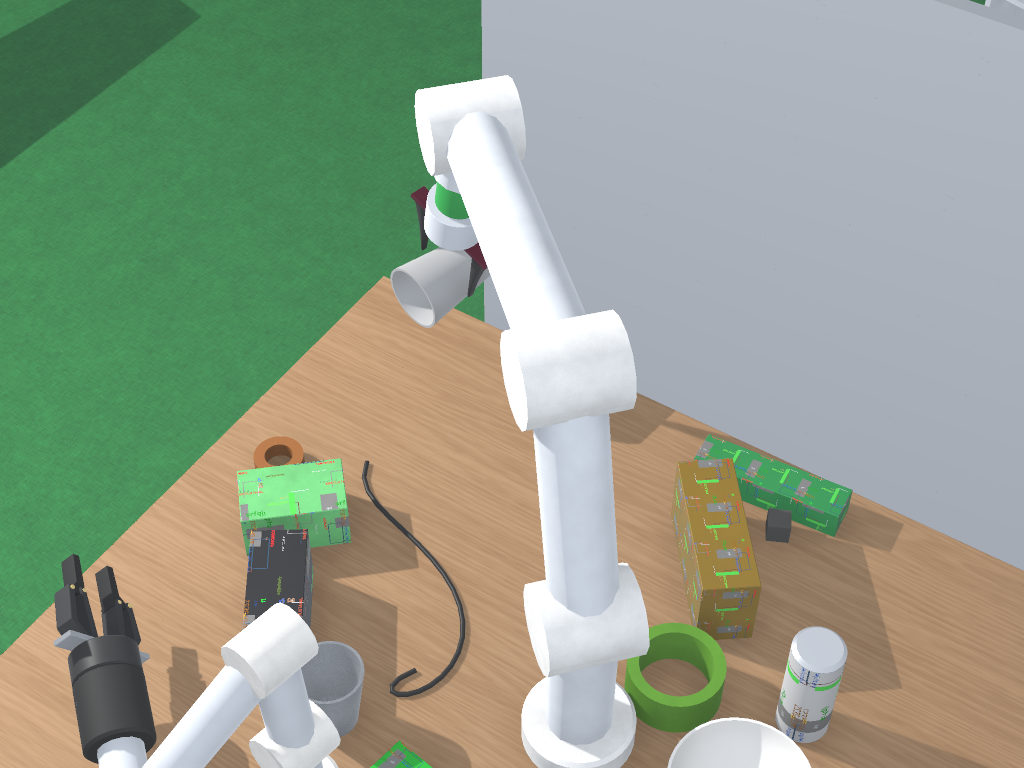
The picture puts the cup at [336, 682] at a depth of 169 cm.
By my estimate, the can at [810, 684] is 159 cm from the camera.
Between point [867, 289] and point [106, 228], the object deeper in the scene is point [106, 228].
